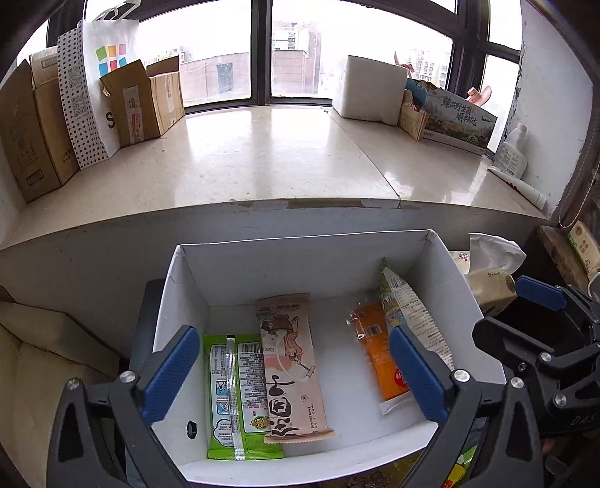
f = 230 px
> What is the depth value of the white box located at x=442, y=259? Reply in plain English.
About 22.5 centimetres.
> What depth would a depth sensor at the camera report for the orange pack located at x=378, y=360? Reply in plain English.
Looks like 24.1 centimetres.
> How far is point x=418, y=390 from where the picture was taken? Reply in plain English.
It's roughly 7.2 centimetres from the lens.
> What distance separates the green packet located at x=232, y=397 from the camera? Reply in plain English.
Roughly 20.6 centimetres from the viewpoint.
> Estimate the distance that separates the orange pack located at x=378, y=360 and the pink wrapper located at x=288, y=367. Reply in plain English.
Best guess: 10.6 centimetres.
